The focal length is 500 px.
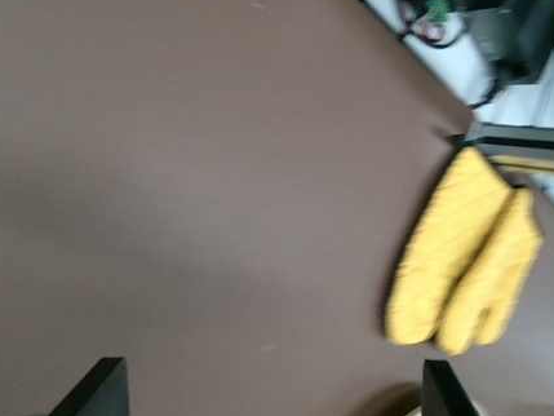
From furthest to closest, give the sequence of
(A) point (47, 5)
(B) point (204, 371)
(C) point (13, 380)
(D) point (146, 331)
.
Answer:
(B) point (204, 371) → (D) point (146, 331) → (C) point (13, 380) → (A) point (47, 5)

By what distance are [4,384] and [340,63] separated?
349 millimetres

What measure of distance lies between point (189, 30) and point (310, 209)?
0.183 metres

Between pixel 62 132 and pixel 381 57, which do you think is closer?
pixel 62 132

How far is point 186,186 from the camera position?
1.226 feet

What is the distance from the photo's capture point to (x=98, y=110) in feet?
1.077

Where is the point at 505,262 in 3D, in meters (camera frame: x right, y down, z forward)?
(0.286, 0.069, 0.609)

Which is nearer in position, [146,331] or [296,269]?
[146,331]

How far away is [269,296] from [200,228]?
0.094 m

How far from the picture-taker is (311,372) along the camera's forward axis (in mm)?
481

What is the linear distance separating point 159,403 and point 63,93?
9.30 inches

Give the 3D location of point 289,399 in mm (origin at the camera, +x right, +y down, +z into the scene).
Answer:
(13, 179, 471)

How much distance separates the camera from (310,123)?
432 millimetres

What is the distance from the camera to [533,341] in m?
0.761

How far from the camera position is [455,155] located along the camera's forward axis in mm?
557

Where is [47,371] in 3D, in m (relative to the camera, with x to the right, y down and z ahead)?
(-0.149, 0.107, 0.336)

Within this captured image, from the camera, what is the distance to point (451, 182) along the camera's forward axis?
537 millimetres

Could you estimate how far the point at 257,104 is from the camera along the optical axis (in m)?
0.398

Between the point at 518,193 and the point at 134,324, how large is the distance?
0.473 meters

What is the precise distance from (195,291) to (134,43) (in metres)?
0.186

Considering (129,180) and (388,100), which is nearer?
(129,180)

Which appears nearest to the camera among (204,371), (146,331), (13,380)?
(13,380)

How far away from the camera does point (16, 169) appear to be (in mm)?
306
